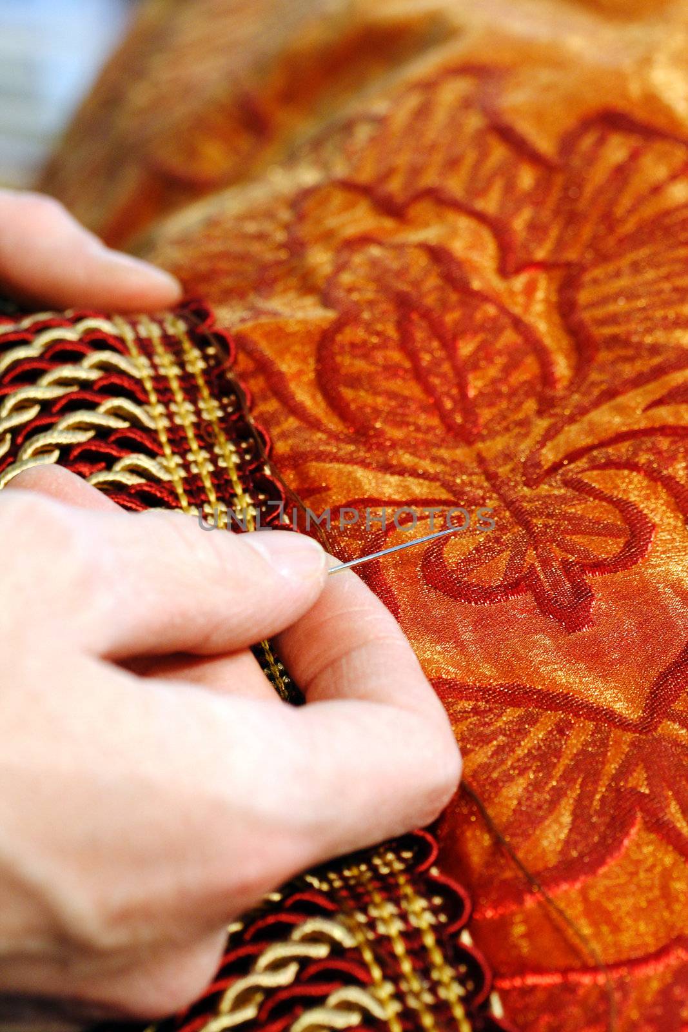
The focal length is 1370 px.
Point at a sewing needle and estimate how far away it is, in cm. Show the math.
Location: (395, 549)
Opposite edges: (327, 571), (464, 526)
Size in the image = sqrt((464 - 327)**2 + (571 - 526)**2) = 144 px
Real size ~ 2.4 cm
Depth = focal length * real size / size in the image = 1370 * 2.4 / 144 = 22.8 cm
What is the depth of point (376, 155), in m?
0.312
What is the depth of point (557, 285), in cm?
28.2
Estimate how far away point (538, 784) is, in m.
0.209
